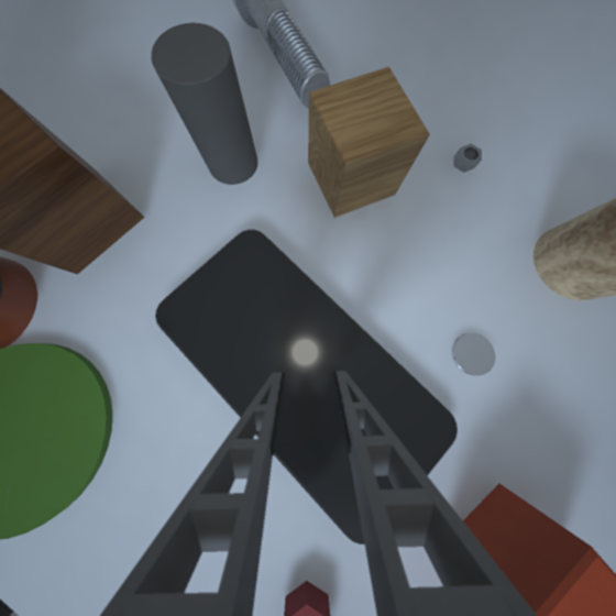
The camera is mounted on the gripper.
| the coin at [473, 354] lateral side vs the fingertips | Right. |
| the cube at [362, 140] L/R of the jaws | Right. |
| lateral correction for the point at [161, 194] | Left. |
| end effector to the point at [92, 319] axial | 3 cm. |
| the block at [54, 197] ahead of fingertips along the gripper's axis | 2 cm. |
